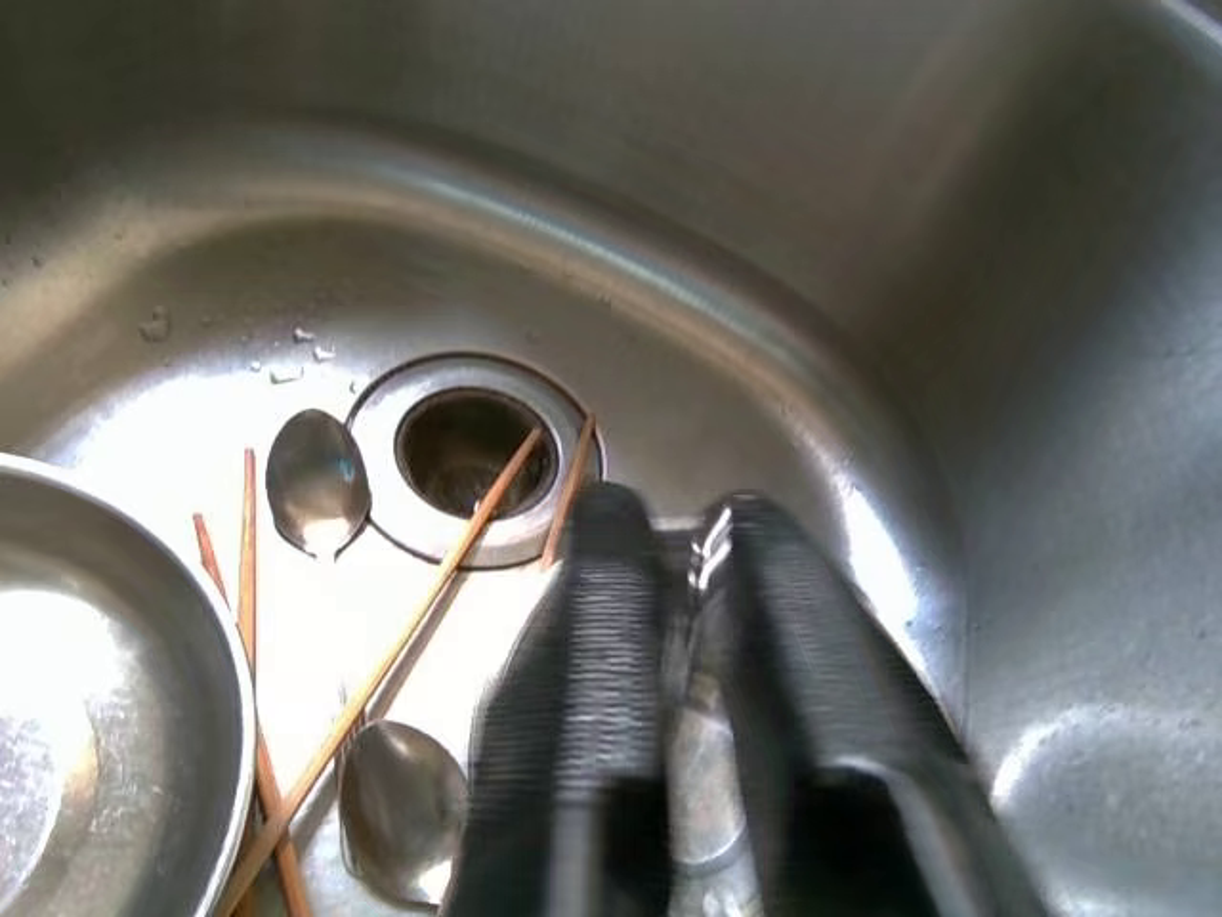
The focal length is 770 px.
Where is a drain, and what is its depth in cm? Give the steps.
Pixel: (440, 425)
Opposite edges: (348, 420), (558, 490)
Size in the image = √((558 - 348)² + (490 - 420)²) = 221 px
True size ≈ 9.1 cm
Distance from the camera = focal length × true size / size in the image = 770 × 9.1 / 221 = 31.7 cm
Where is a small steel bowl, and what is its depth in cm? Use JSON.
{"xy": [125, 679], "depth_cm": 20.6}
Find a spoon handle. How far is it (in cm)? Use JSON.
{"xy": [277, 820], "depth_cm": 22.3}
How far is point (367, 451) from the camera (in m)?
0.309
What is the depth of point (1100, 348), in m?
0.244
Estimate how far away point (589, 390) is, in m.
0.352
